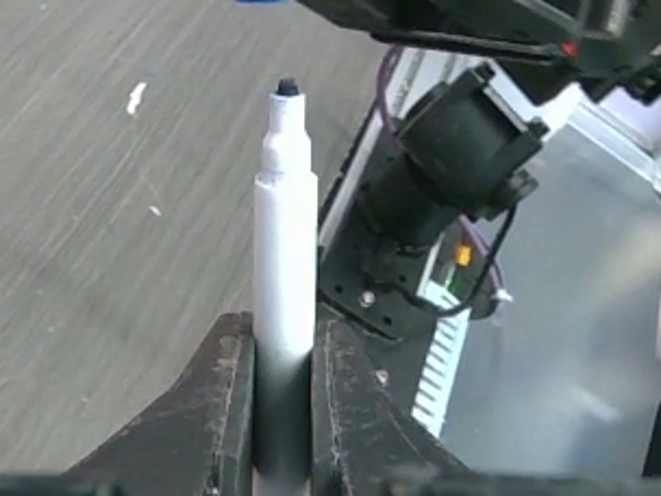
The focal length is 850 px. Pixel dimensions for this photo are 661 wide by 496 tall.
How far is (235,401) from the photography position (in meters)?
0.11

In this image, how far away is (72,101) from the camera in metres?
0.55

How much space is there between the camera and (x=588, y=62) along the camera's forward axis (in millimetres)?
269

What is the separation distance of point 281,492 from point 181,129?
0.48 m

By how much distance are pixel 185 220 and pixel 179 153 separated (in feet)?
0.18

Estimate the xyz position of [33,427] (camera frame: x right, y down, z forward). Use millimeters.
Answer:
(-154, 93, 434)

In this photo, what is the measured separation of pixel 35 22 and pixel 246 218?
0.647 feet

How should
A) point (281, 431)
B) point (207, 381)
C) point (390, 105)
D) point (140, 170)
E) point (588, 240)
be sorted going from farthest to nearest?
1. point (588, 240)
2. point (390, 105)
3. point (140, 170)
4. point (281, 431)
5. point (207, 381)

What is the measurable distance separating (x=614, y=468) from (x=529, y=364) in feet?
0.32

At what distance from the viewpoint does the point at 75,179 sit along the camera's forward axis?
1.718 feet

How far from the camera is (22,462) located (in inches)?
16.65

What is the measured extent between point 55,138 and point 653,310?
20.54 inches

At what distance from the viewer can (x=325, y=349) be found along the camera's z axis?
12.4cm

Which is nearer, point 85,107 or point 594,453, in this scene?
point 85,107

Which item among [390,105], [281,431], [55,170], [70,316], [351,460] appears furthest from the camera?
[390,105]

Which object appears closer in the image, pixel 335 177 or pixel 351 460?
pixel 351 460

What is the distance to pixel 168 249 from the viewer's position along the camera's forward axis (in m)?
0.53

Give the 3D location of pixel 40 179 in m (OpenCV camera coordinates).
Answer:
(-0.177, -0.042, 0.511)

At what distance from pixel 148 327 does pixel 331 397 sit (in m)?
0.41

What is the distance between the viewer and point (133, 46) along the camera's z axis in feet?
1.99

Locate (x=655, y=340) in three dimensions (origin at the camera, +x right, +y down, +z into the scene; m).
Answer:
(0.274, 0.078, 0.735)

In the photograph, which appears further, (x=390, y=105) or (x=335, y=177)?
(x=390, y=105)

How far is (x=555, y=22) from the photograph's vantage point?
0.17m
